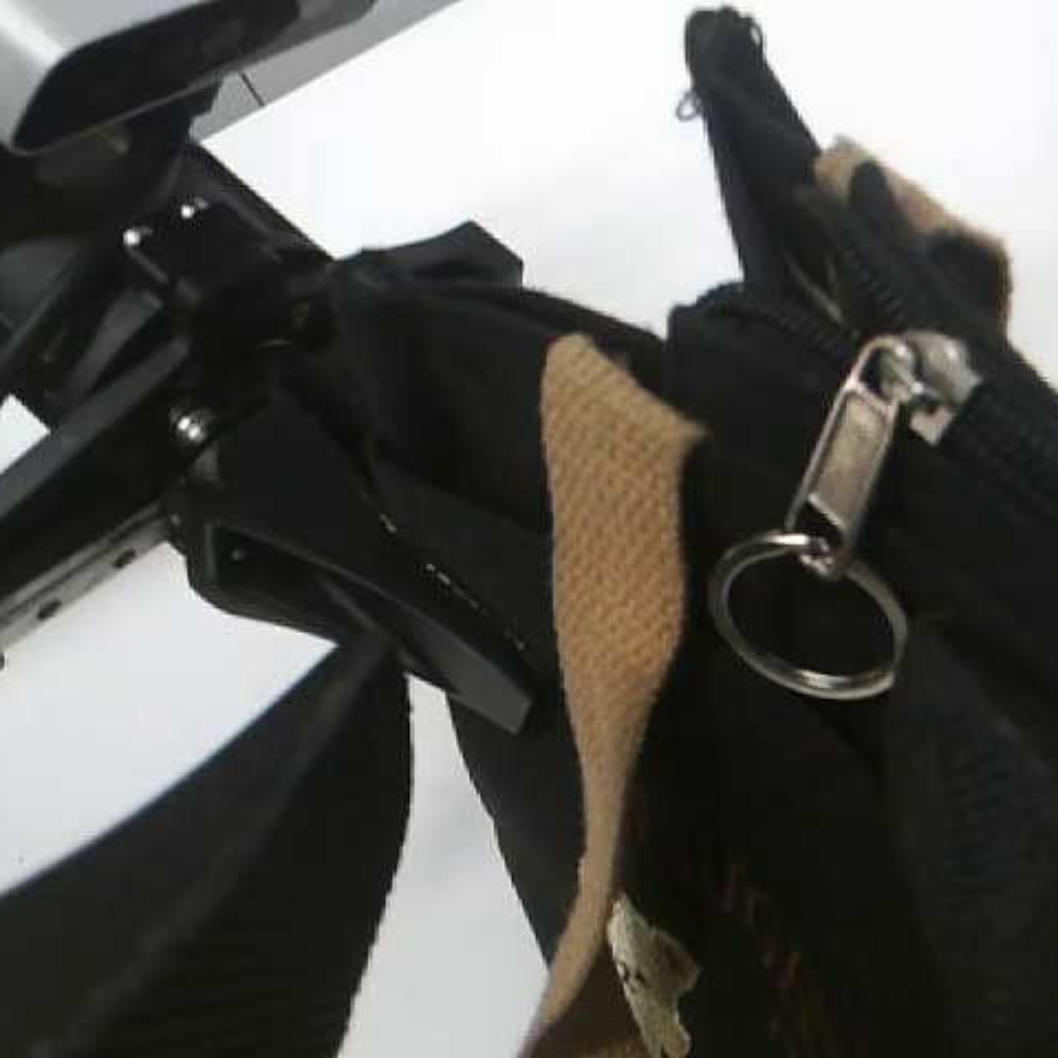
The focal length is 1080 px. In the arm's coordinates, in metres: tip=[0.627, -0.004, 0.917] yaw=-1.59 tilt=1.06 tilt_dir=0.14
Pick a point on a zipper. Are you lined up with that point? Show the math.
Zipper: at (860, 474)
Where the gripper would land, going straight down: (845, 994)
Error right in the picture: about 0.028 m
Error up in the picture: about 0.014 m
Picture right, in the arm's axes = (cos(yaw), sin(yaw)) = (cos(-1.59), sin(-1.59)) = (-0.019, -1.000)
Picture up, in the arm's axes = (-sin(yaw), cos(yaw)) = (1.000, -0.019)
Move = error right * picture right + error up * picture up = 0.028 * (-0.019, -1.000) + 0.014 * (1.000, -0.019) = (0.013, -0.028) m
Target = tip + move = (0.627, -0.004) + (0.013, -0.028) = (0.640, -0.032) m
Distance to move = sqrt(0.013^2 + (-0.028)^2) = 0.031 m
Lined up (within 0.02 m)? 0.031 >= 0.02, so no
